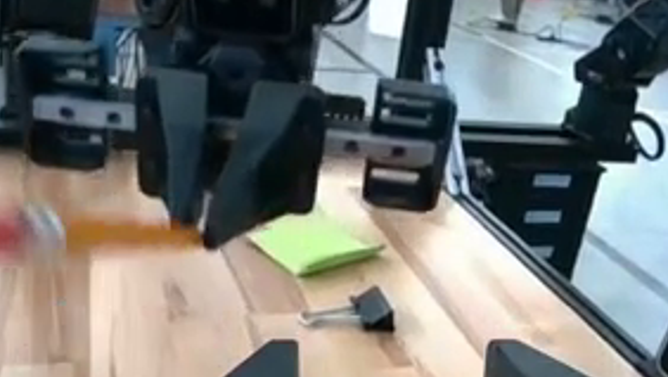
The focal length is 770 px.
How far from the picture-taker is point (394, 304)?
1.669 ft

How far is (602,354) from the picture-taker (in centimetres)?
47.9

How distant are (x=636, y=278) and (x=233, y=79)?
2674 mm

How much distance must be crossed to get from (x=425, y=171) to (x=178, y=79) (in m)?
0.112

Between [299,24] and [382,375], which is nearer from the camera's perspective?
[299,24]

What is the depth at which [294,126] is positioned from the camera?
1.033 ft

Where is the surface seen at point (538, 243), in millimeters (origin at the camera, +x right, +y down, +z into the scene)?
(241, 64, 899)

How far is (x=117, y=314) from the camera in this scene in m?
0.458

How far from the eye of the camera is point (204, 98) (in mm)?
327

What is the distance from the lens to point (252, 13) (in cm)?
32.4

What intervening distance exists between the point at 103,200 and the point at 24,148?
5.01 inches

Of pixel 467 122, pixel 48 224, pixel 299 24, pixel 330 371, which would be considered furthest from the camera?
pixel 467 122

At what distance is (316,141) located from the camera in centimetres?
32.1

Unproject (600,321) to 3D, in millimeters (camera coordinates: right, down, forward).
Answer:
(182, 91, 517)

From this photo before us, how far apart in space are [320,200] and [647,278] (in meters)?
2.384

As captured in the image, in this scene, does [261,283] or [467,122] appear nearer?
[261,283]

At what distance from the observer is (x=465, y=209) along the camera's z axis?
70.1 centimetres

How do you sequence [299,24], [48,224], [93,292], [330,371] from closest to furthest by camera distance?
[299,24], [330,371], [93,292], [48,224]

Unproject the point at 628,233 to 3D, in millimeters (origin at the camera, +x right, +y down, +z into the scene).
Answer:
(1204, 185, 3115)

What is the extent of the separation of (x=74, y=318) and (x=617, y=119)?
0.666m

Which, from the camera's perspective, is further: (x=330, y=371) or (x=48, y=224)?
(x=48, y=224)

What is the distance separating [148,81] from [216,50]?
3.2cm

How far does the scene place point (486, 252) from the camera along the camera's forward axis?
610mm
